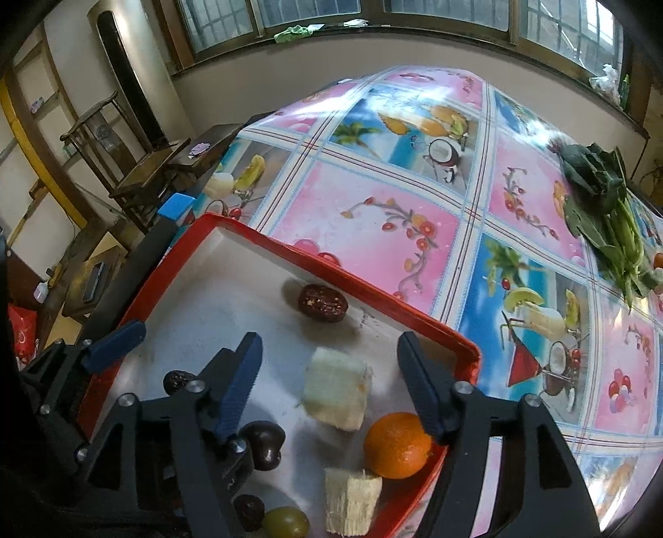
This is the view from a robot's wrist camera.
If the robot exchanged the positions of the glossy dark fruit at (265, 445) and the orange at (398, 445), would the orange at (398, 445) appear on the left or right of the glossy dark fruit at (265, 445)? left
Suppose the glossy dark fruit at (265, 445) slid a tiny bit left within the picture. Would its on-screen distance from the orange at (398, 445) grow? yes
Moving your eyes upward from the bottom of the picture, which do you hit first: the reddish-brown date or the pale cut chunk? the pale cut chunk
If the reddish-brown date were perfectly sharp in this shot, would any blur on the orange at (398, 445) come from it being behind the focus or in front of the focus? in front of the focus
